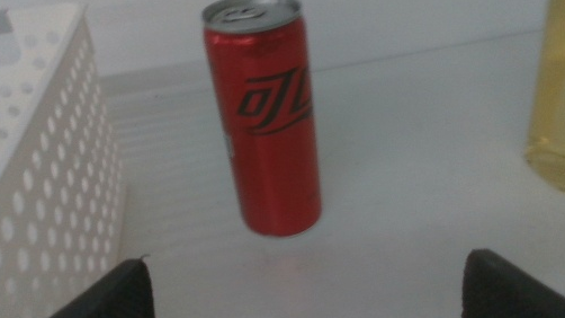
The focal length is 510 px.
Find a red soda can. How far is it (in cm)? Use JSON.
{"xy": [265, 114], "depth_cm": 27.4}
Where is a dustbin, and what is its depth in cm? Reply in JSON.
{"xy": [20, 174], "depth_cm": 19.2}
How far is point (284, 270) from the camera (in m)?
0.317
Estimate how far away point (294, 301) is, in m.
0.295
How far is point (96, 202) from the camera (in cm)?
29.2
